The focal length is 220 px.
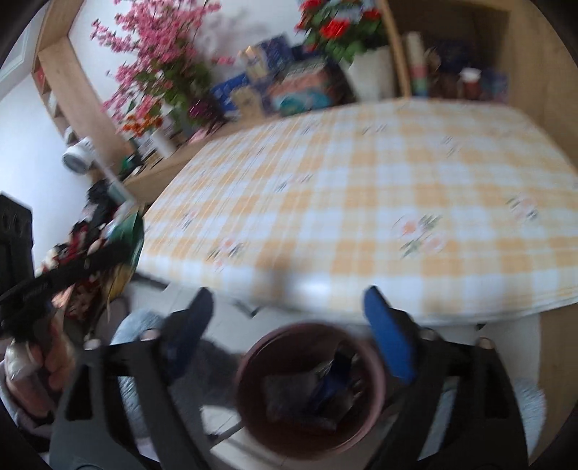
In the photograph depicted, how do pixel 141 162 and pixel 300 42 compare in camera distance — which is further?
pixel 141 162

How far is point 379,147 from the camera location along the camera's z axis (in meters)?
0.380

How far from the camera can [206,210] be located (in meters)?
0.451

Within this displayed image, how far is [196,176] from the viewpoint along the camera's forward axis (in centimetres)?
61.9

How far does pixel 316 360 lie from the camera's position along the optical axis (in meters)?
0.507

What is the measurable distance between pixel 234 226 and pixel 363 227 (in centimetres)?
21.3

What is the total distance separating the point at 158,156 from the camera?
122.3cm

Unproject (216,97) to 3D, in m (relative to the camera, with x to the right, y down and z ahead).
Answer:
(-0.383, -0.704, 0.967)

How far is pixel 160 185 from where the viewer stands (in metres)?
1.225

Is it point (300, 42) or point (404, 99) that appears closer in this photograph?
point (404, 99)

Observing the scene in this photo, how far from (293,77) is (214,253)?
70.3 centimetres

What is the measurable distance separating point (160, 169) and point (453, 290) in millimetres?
1372

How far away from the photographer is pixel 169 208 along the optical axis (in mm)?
547

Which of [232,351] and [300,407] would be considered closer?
[300,407]

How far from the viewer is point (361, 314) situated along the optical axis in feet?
0.729

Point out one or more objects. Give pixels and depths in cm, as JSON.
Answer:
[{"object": "round brown bin", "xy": [311, 387], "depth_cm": 44.9}]

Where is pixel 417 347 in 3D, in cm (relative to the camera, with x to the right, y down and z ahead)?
(4.7, 4.2, 6.3)

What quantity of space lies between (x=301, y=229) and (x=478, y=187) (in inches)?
11.10
